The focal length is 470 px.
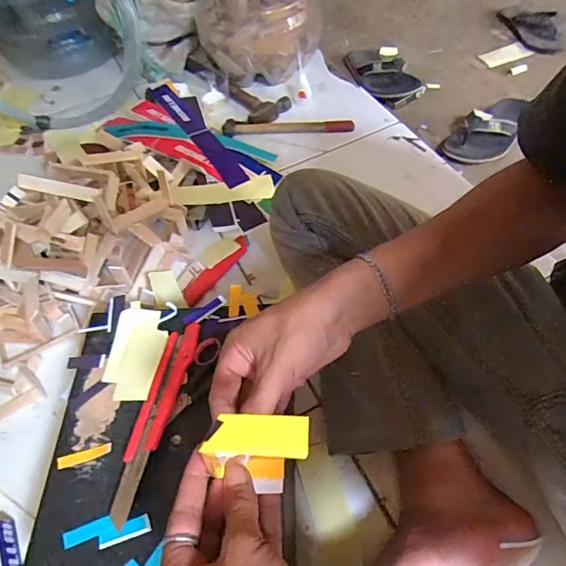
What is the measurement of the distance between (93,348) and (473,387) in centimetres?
39.7

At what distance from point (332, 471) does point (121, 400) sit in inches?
9.45

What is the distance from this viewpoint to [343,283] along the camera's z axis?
0.35m

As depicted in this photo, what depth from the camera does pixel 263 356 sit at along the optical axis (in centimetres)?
33.3

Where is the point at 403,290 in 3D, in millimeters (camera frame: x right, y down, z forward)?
(97, 6, 369)

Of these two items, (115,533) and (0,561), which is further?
(0,561)

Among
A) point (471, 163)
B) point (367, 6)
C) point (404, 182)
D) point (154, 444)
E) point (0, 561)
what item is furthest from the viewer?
point (367, 6)

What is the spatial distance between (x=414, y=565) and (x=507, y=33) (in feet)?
4.59

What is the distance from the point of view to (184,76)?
37.50 inches

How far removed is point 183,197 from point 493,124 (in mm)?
654

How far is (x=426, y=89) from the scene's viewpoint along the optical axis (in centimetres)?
109.8

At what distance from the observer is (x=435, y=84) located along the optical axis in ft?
3.64

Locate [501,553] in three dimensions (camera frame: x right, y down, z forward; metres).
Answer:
(0.193, 0.240, 0.398)

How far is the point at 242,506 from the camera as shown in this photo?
0.28 meters

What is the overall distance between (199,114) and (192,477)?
73.1 cm

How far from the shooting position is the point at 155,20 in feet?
2.92

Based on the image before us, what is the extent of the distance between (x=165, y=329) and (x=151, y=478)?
5.80 inches

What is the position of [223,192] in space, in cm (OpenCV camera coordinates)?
(-9.3, -14.4, 74.8)

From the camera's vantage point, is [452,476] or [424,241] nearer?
[424,241]

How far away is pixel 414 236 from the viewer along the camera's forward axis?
0.38 metres

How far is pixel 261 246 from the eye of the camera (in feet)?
2.32

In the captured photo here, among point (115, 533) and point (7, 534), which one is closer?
point (115, 533)

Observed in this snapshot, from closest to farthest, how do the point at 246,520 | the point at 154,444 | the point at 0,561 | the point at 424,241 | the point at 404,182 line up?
the point at 246,520 → the point at 424,241 → the point at 154,444 → the point at 0,561 → the point at 404,182
